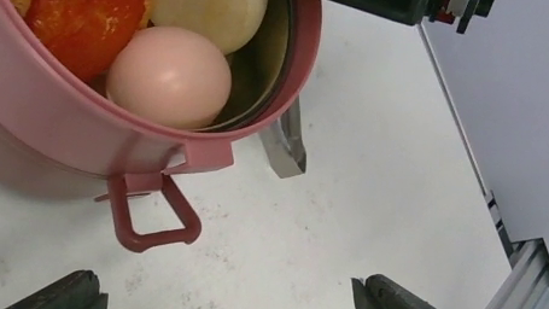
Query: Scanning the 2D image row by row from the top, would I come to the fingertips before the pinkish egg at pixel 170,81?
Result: no
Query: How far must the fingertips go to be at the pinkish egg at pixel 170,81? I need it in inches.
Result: 3.8 in
